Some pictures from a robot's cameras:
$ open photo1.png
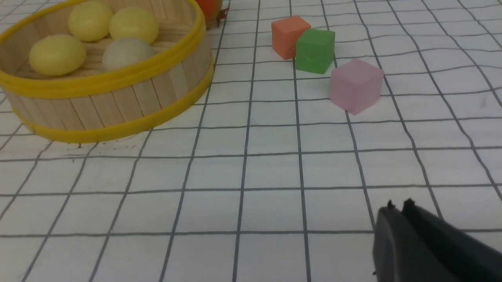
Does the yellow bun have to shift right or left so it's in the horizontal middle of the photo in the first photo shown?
right

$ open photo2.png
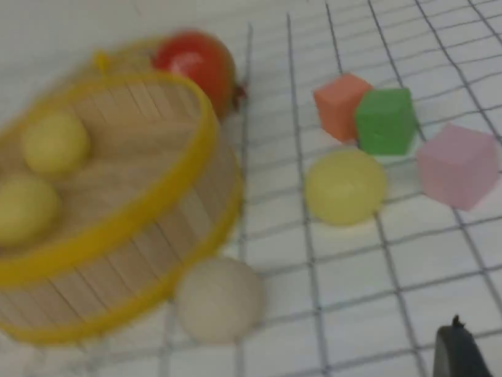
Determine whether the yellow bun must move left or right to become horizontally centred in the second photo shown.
right

